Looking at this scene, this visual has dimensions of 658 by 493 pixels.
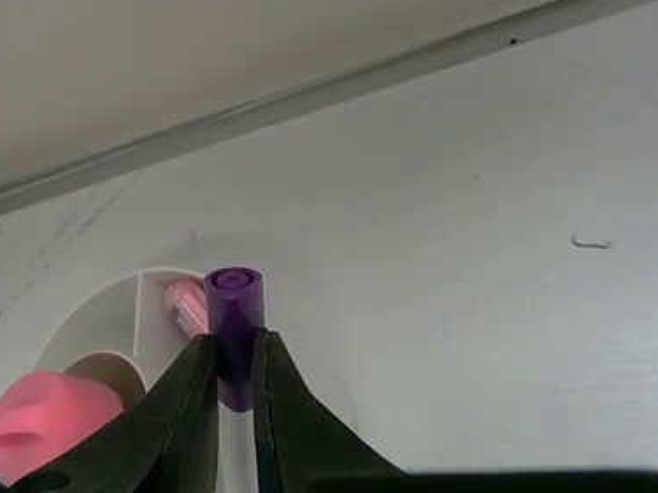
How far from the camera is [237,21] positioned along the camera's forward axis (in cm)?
40.4

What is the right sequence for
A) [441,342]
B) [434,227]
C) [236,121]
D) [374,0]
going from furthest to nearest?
[236,121] → [374,0] → [434,227] → [441,342]

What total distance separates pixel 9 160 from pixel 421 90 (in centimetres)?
32.8

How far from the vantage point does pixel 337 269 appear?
38.0 centimetres

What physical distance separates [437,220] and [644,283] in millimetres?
101

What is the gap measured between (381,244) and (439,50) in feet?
0.417

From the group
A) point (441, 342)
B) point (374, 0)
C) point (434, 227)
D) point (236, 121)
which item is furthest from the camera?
point (236, 121)

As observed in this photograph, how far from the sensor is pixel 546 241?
337 mm

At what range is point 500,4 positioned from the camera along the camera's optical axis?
15.80 inches

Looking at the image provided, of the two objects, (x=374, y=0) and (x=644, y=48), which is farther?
(x=374, y=0)

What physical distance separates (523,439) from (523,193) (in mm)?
118

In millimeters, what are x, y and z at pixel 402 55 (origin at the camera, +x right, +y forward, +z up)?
(44, 426, 115)

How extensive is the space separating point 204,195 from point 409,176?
0.137m

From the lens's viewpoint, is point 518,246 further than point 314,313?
No

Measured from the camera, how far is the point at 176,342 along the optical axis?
11.89 inches

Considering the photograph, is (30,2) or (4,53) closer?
(30,2)

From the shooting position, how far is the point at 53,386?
0.232m

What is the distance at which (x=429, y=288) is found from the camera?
13.91 inches

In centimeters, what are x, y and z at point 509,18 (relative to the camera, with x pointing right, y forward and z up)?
(10.2, 40.5, 12.9)

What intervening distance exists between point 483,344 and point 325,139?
0.157 meters

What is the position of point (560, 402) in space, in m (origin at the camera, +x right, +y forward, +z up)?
(0.100, 0.309, -0.068)

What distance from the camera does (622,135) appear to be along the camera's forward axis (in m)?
0.341

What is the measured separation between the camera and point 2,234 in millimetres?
518
